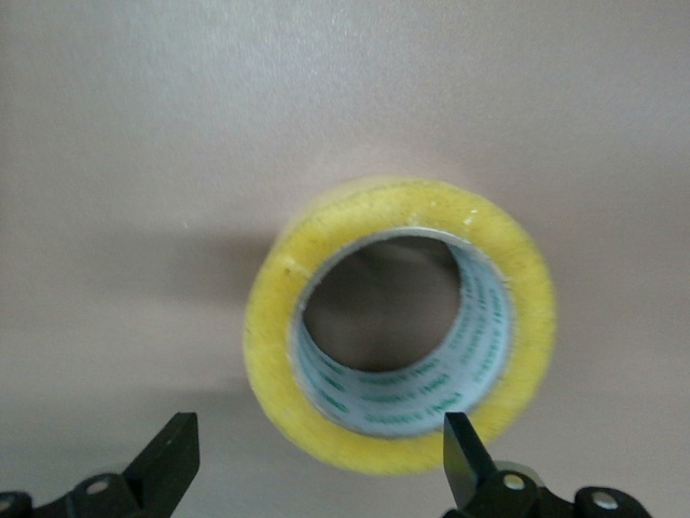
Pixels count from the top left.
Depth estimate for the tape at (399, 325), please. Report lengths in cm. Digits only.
18.9
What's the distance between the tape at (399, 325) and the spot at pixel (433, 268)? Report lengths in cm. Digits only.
3.0
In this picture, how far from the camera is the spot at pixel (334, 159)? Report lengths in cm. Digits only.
16.9
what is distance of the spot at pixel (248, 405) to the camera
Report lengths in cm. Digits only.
19.1
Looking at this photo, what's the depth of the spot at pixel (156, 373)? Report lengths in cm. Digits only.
18.4
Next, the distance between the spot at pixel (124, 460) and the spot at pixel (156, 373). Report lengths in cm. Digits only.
4.7
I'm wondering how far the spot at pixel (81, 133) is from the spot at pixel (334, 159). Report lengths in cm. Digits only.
9.7
